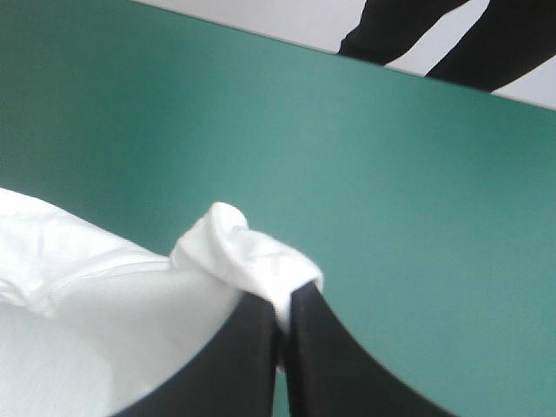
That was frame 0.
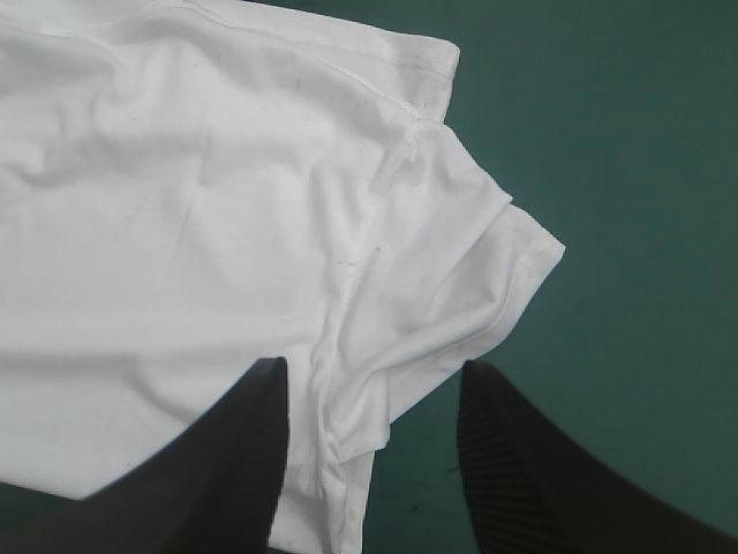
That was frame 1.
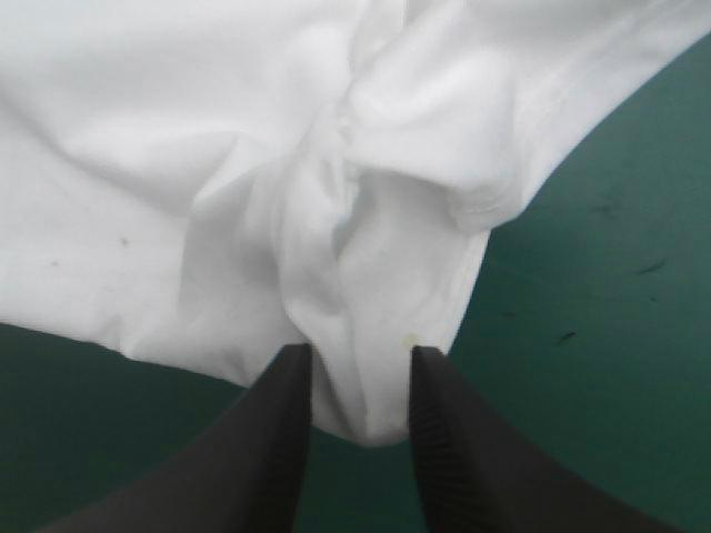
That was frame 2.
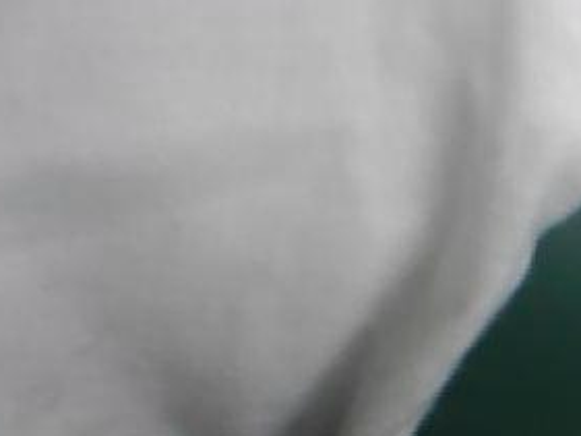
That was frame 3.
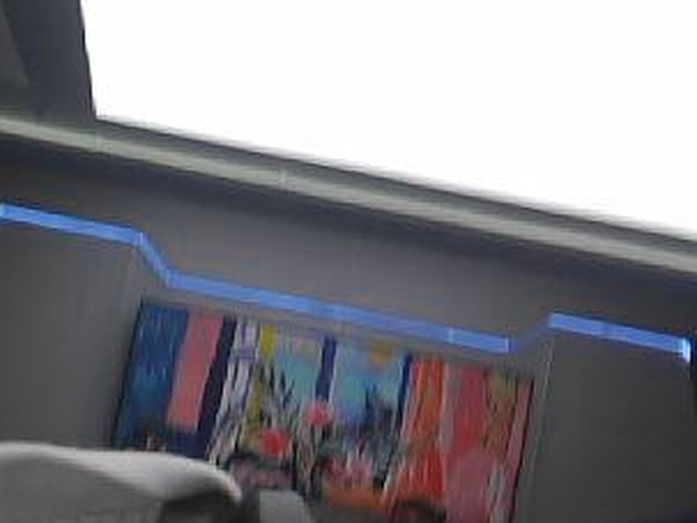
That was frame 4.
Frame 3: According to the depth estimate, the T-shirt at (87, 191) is eleven centimetres from the camera.
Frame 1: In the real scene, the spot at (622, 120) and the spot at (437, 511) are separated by twenty-eight centimetres, point to point.
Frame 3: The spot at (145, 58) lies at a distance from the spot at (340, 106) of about two centimetres.
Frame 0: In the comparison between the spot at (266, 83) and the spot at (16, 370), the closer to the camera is the spot at (16, 370).
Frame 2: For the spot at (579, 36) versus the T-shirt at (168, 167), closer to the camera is the spot at (579, 36).
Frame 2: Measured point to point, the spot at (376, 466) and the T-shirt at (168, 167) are twelve centimetres apart.
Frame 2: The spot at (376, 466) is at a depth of nineteen centimetres.
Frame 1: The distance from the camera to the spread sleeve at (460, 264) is thirty-six centimetres.
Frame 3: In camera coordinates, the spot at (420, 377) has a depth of eleven centimetres.
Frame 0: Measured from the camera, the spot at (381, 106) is forty-two centimetres away.
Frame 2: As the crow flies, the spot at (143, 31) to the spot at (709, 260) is eighteen centimetres.
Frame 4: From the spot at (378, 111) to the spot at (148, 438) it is two hundred thirty-five centimetres.
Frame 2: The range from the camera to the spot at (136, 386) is twenty centimetres.
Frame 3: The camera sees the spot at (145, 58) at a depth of eleven centimetres.
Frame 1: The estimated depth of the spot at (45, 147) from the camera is thirty-eight centimetres.
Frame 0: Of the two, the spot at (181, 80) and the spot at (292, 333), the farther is the spot at (181, 80).
